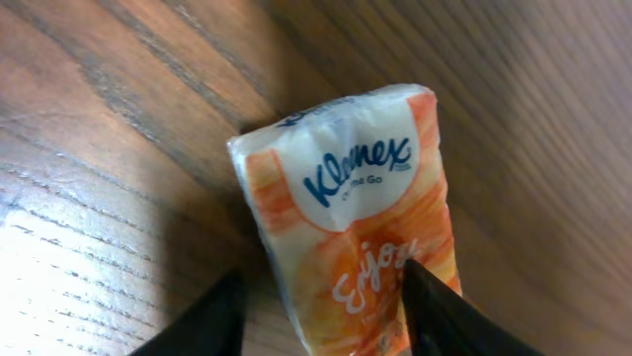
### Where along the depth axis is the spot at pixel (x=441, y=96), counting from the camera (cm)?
~11.7 cm.

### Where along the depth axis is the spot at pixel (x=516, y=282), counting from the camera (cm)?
~14.9 cm.

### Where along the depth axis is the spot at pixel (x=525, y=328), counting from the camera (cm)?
~15.7 cm.

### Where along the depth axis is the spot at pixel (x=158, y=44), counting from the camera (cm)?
~8.1 cm.

